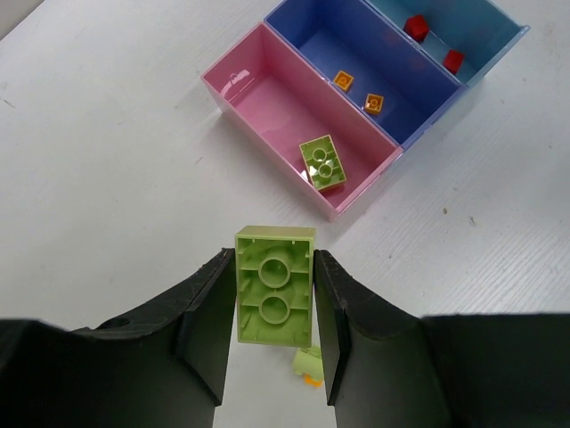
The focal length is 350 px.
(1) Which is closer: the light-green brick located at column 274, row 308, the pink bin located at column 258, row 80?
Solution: It's the light-green brick.
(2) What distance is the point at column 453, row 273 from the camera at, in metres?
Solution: Looks like 0.331 m.
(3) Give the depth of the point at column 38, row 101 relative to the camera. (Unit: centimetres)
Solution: It's roughly 38.1 cm from the lens.
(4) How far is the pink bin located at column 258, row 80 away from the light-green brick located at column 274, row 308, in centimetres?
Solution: ~28.2 cm
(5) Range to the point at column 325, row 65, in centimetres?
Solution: Roughly 36.3 cm.
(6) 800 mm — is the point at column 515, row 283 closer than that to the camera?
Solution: Yes
